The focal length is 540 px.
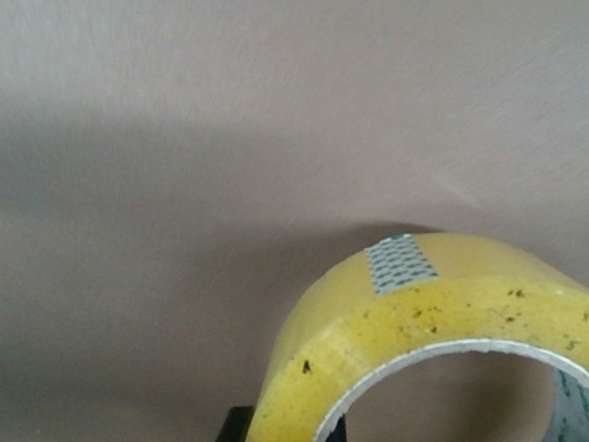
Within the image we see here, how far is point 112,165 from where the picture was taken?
0.20m

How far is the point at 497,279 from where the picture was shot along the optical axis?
11.6 centimetres

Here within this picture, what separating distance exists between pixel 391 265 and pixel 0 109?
157 millimetres

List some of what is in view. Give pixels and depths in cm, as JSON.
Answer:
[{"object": "tape", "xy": [486, 321], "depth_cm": 11.8}]

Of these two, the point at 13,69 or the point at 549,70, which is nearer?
the point at 549,70

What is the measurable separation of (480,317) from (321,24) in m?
0.12

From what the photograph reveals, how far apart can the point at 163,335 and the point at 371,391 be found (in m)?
0.08

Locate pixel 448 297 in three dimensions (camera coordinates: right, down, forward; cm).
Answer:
(3.4, 1.7, 11.7)

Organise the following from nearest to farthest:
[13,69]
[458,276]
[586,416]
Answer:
[458,276] → [586,416] → [13,69]

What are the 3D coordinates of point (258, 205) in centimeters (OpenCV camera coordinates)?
(-1.3, -0.5, 19.6)

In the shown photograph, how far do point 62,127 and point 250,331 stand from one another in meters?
0.10

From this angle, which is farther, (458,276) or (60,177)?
(60,177)

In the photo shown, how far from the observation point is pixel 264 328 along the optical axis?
0.657 ft

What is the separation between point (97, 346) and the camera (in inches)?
8.35

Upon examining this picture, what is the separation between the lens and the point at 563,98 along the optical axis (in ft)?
0.59

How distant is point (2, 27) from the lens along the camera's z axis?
199mm

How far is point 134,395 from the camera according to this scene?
212mm

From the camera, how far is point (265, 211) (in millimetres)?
196
